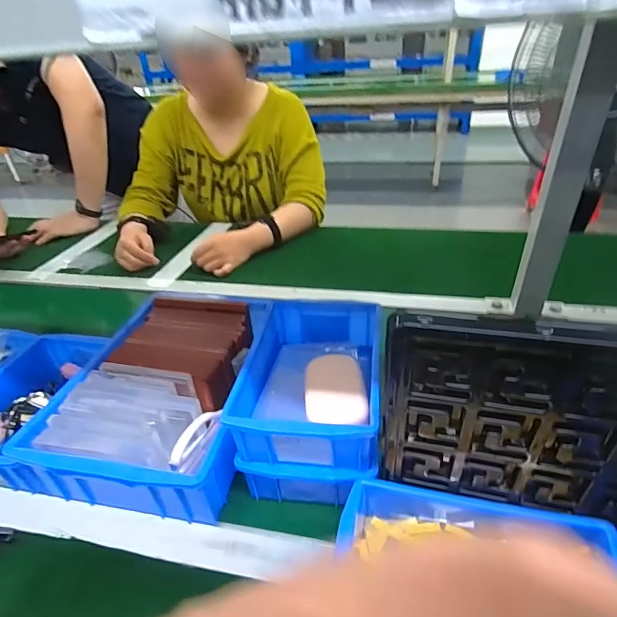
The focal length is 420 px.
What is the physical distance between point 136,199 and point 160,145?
15.2 centimetres

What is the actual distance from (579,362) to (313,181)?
0.831 m

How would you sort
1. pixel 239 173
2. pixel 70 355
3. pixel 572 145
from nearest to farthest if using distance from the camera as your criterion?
pixel 572 145 → pixel 70 355 → pixel 239 173

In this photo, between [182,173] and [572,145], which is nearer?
[572,145]

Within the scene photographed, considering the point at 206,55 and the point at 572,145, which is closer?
the point at 572,145

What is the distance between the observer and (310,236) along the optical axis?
916 mm

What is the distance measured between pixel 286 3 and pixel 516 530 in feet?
1.235

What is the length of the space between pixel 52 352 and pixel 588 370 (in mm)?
626

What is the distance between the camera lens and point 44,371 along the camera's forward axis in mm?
583

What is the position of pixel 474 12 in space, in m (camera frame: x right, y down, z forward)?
(0.057, -0.101, 0.151)

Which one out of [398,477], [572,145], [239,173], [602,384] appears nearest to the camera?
[602,384]

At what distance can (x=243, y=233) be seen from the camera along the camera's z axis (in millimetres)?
841

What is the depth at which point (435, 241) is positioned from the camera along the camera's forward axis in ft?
2.758

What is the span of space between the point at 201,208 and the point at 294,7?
96.3 centimetres

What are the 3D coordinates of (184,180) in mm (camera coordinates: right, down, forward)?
(-311, -320, 1087)

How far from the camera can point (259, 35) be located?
17.0cm

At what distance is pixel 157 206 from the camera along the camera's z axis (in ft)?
3.566

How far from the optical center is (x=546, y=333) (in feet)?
0.730

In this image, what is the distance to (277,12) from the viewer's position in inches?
6.46

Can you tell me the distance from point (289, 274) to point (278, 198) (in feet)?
0.797

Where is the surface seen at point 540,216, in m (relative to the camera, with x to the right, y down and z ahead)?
(0.309, -0.122, 0.569)

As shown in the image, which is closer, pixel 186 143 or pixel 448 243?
pixel 448 243

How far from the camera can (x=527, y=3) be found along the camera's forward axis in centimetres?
14.5
